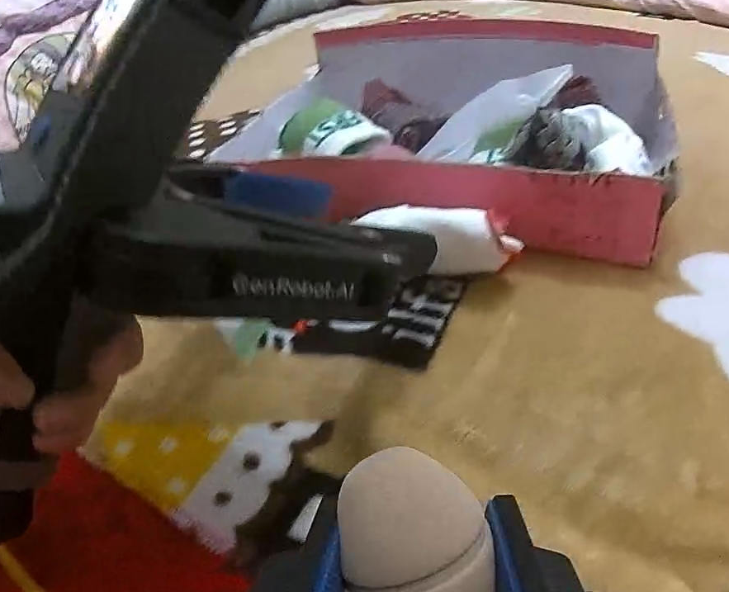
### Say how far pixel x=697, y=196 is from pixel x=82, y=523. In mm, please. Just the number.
382

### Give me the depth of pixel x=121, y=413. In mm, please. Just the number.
232

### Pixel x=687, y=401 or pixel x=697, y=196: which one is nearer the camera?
pixel x=687, y=401

